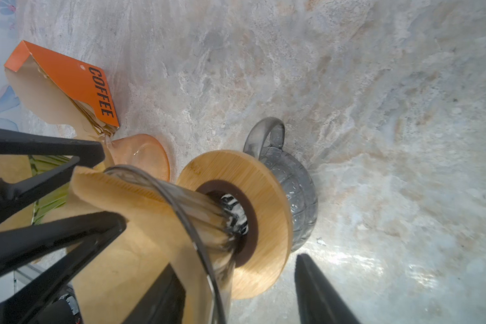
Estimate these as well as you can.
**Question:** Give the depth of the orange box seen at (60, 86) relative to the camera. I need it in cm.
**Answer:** 30.2

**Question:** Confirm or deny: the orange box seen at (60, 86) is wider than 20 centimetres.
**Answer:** No

